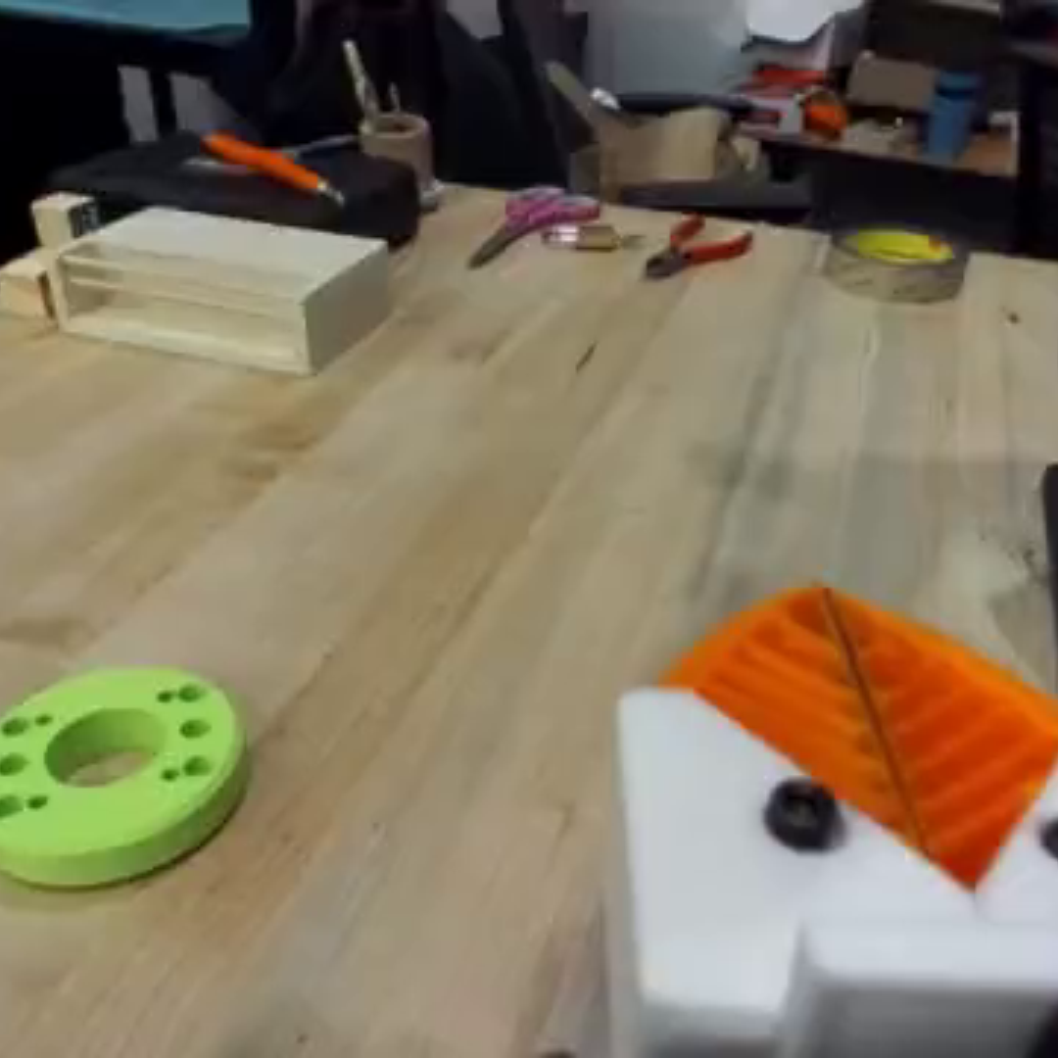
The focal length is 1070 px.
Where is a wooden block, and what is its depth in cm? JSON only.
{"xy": [218, 289], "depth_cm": 65.4}
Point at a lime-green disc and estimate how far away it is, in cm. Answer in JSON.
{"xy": [69, 836], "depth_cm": 32.8}
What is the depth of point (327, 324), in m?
0.661
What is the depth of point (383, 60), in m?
1.474
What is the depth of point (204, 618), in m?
0.450
